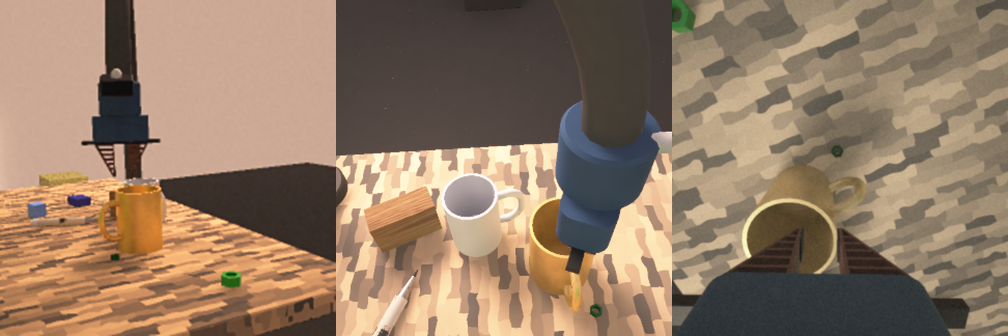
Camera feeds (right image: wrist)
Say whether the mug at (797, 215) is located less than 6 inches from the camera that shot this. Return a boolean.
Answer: false
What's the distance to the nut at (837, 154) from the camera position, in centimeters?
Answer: 26 centimeters
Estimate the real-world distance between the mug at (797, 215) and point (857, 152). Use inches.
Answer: 4 inches
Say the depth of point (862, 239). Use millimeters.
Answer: 297 millimeters
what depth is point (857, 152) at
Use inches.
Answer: 10 inches
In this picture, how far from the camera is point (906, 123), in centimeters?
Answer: 26 centimeters
